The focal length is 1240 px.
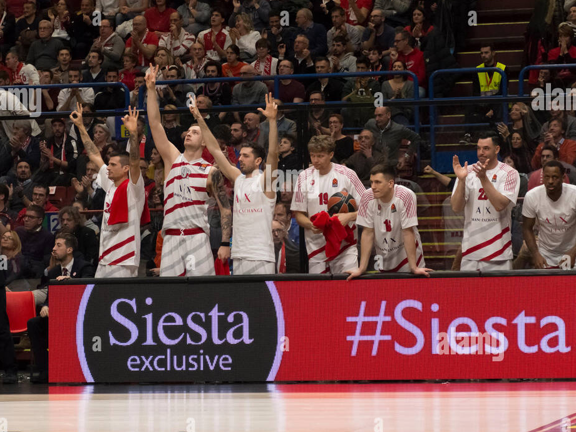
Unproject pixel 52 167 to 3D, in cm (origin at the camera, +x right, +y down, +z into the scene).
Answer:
(-247, -51, 1303)

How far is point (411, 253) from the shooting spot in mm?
11941

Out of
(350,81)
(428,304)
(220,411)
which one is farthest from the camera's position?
(350,81)

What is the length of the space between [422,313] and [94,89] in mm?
7744

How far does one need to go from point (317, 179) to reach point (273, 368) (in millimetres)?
1906

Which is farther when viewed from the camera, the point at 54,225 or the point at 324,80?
the point at 324,80

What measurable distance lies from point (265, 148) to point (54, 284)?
8.38 feet

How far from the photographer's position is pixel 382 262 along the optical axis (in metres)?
12.2

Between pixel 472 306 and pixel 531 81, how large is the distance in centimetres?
519

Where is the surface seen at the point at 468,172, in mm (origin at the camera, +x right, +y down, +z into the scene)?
(1730, -417, 11900)

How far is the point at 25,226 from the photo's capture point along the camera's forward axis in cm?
1309

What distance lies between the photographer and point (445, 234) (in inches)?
478

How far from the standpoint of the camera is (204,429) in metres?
8.05

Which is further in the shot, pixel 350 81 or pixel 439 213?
pixel 350 81

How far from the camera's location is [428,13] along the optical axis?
698 inches

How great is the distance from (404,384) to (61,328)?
3.52m

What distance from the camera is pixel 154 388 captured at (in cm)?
1194

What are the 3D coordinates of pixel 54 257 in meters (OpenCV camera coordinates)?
(-2.46, 0.43, 13.12)

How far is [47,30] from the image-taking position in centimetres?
1923

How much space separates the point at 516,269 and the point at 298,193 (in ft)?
7.37

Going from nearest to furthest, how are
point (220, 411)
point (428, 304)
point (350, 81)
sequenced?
point (220, 411)
point (428, 304)
point (350, 81)

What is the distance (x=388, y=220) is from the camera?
12018mm

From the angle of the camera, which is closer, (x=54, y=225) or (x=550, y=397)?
(x=550, y=397)
